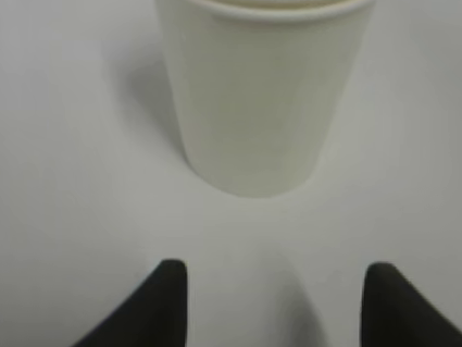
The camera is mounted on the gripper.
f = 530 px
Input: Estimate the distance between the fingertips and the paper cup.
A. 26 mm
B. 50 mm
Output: B. 50 mm
